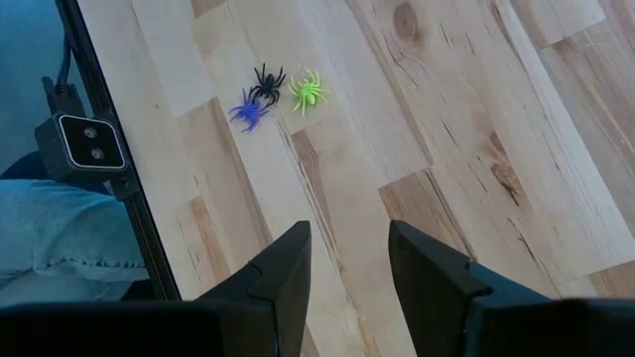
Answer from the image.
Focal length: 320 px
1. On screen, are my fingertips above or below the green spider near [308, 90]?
In the picture, the fingertips are below the green spider near [308, 90].
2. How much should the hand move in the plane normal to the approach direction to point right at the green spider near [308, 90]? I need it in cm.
The gripper should go 2.2cm to the left and 3.2cm up.
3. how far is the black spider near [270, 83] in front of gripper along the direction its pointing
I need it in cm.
I'd say 16.8cm.
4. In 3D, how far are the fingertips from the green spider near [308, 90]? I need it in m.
0.162m from the fingertips.
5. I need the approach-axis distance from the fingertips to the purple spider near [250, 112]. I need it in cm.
About 16.3cm along the axis.
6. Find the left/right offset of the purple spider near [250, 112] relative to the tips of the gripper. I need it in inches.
Something like 2.7in to the left.
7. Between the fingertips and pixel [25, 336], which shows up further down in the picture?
Pixel [25, 336] is further down in the picture.
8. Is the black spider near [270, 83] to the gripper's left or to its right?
The answer is left.
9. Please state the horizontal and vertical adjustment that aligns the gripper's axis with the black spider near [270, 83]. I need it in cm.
Aligning the claw with the black spider near [270, 83] in the gripper's frame takes 5.3cm to the left and 3.6cm up.
